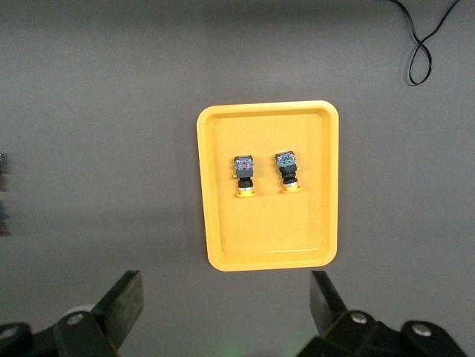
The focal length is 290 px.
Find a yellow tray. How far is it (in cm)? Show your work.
Pixel: (271, 230)
Edges: (266, 104), (275, 268)
Apparent size = √((275 - 266)² + (268 - 104)²) = 164 px
Physical size ≈ 33.4 cm
Depth = focal length · physical size / apparent size = 290 · 33.4 / 164 = 59.1 cm
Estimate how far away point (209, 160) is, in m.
0.56
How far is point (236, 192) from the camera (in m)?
0.59
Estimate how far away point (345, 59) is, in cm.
54.2
